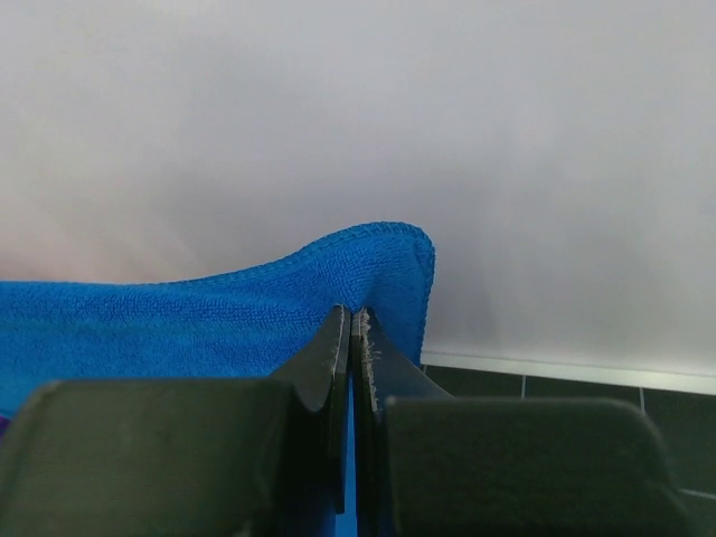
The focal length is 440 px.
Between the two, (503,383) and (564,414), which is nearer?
(564,414)

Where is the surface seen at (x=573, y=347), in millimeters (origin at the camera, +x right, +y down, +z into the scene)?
(206, 77, 420)

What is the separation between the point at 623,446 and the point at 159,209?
0.43 meters

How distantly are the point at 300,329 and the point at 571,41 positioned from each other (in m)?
0.18

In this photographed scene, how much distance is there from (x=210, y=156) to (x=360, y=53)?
150 millimetres

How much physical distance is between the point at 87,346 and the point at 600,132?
0.27 meters

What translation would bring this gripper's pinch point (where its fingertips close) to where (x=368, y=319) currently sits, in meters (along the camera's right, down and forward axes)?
(0.005, -0.003, -0.019)

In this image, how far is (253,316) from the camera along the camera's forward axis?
162mm

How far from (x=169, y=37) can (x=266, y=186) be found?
4.68 inches

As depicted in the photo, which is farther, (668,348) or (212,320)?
(668,348)

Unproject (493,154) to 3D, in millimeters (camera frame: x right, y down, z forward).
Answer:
(81, -68, 265)

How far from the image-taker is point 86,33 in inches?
10.43

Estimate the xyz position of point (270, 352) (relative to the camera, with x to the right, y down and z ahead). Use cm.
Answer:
(-3.4, 3.2, 16.6)

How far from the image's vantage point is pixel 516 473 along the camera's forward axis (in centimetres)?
3.1

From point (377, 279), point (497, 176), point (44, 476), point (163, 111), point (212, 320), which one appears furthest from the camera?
point (163, 111)

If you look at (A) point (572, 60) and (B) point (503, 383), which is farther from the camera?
(B) point (503, 383)

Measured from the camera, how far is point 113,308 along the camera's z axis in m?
0.17

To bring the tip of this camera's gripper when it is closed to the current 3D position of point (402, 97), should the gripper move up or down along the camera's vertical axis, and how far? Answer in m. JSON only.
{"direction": "up", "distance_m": 0.115}

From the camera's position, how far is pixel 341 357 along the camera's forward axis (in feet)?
0.33

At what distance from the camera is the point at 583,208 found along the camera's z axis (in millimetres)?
281

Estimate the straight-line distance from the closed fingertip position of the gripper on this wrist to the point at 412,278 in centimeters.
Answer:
2.6

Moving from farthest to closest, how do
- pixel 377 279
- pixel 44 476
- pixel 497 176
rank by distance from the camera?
pixel 497 176 > pixel 377 279 > pixel 44 476

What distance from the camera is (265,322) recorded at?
162 mm

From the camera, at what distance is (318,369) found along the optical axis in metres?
0.09

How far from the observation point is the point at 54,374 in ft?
0.61

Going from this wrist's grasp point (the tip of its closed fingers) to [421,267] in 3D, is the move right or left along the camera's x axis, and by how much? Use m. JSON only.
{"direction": "right", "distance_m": 0.025}

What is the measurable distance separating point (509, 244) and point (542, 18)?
0.532 ft
